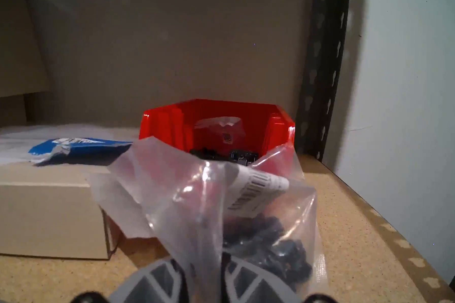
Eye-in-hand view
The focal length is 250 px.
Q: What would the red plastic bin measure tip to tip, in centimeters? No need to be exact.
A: 10 cm
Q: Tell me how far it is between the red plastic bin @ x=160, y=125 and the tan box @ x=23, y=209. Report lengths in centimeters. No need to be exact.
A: 11 cm
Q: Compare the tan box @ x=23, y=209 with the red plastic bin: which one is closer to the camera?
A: the tan box
